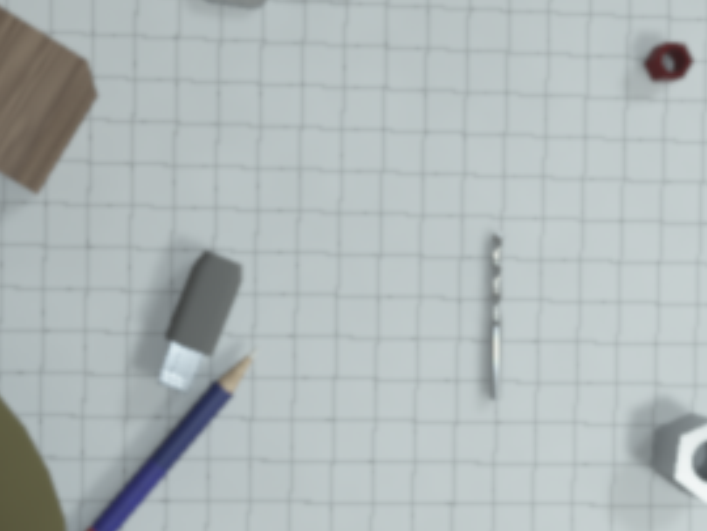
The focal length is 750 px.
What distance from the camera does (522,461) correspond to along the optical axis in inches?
11.55

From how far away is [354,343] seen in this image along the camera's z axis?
0.276 m

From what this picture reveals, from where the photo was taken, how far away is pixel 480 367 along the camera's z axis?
0.289 meters

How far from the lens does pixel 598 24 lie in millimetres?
300

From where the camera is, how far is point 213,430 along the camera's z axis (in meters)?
0.262

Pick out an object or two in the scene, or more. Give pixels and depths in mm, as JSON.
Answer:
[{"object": "pen", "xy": [161, 461], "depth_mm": 248}, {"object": "block", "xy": [11, 98], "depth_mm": 198}, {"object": "plug", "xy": [200, 317], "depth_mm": 249}]

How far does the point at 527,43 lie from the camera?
293 millimetres

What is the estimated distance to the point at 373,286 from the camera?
278 millimetres
